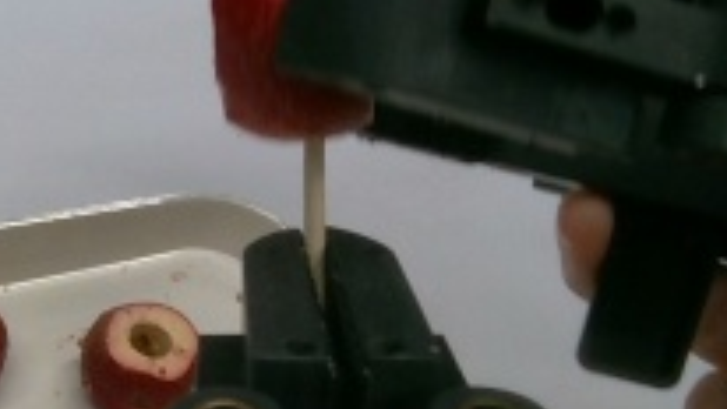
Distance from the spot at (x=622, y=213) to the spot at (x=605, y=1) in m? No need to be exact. About 0.07 m.
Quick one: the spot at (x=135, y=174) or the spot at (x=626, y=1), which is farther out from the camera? Farther: the spot at (x=135, y=174)
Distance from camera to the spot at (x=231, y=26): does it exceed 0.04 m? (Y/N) Y
